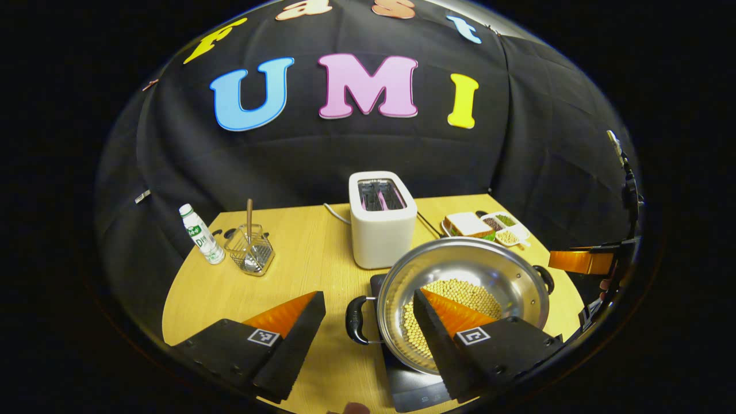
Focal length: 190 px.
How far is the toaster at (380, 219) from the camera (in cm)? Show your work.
Physical size ≈ 11.7 cm
Edge pixels: (350, 221), (416, 217)
Size in pixels = sqrt((416 - 350)^2 + (221 - 217)^2) = 66 px
Depth = focal length * physical size / size in pixels = 190 * 11.7 / 66 = 33.7 cm
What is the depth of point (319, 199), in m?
0.76
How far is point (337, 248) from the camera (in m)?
0.46
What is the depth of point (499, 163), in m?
0.78
